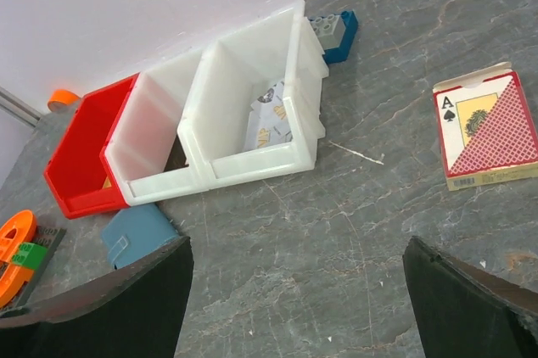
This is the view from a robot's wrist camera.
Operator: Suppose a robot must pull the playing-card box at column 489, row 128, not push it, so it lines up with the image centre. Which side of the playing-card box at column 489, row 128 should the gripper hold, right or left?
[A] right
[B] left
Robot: [B] left
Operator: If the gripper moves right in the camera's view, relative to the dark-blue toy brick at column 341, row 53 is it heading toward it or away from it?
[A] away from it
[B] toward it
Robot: [B] toward it
